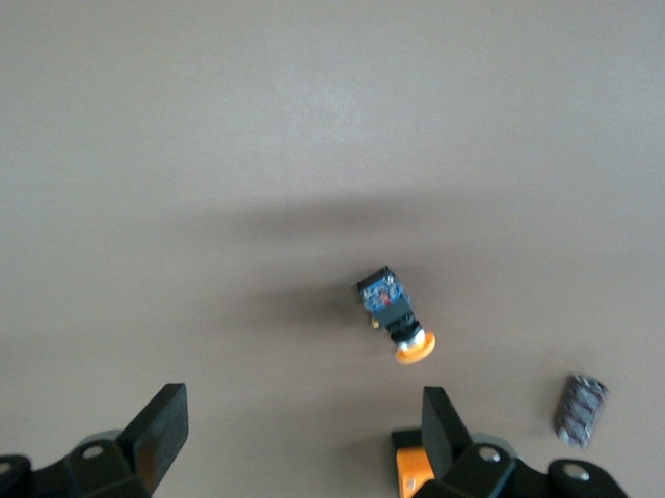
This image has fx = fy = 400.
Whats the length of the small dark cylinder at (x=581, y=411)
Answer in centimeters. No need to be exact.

About 7 cm

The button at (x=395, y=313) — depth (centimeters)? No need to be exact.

About 34 cm

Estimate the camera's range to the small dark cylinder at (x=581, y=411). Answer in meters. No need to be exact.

About 0.38 m

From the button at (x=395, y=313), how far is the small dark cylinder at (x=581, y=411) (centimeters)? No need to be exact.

About 21 cm

